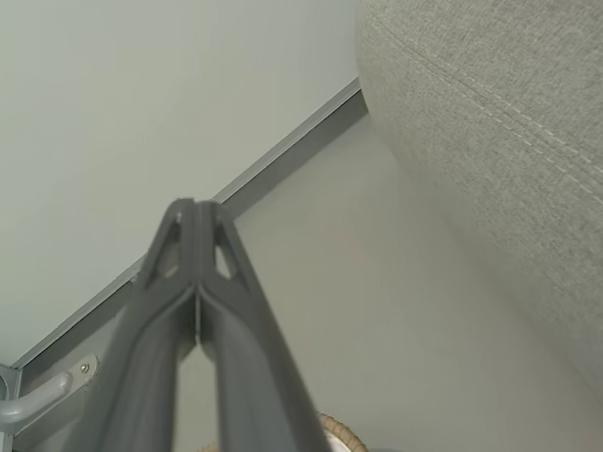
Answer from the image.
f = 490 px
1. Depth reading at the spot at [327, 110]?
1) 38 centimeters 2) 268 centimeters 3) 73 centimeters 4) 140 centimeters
3) 73 centimeters
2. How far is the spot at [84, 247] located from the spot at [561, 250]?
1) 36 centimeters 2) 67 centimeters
2) 67 centimeters
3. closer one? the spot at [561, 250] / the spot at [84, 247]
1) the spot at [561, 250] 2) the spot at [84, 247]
1) the spot at [561, 250]
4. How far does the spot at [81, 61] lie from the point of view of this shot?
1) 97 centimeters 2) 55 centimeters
2) 55 centimeters
